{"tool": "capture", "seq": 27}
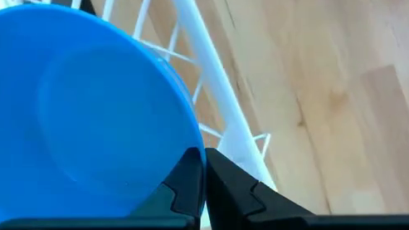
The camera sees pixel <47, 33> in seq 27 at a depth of 11.0 centimetres.
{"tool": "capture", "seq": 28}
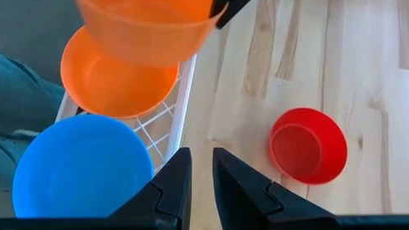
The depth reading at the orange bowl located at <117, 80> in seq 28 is 29.9 centimetres.
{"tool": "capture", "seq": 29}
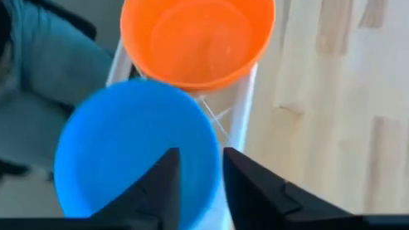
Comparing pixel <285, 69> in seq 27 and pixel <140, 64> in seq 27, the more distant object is pixel <285, 69> in seq 27.
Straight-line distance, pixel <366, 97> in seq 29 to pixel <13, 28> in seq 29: 74.2 centimetres.
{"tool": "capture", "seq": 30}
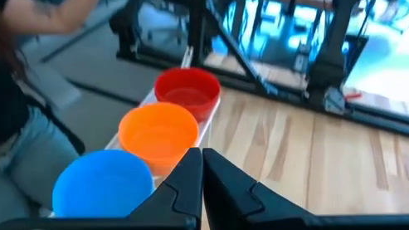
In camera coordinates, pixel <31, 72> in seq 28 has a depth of 79.3 centimetres.
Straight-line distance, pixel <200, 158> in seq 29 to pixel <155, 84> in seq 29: 6.2 centimetres.
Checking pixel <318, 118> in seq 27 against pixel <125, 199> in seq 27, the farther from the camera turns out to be pixel <318, 118> in seq 27.
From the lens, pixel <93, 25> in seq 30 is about 290.2 centimetres away.
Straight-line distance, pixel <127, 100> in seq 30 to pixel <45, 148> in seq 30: 122.0 centimetres.
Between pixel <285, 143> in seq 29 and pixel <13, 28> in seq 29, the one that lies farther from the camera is pixel <13, 28> in seq 29.
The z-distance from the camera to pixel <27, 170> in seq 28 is 22.6 centimetres.
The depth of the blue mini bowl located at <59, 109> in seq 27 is 13.6 centimetres.
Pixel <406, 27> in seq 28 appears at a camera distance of 57.2 centimetres.
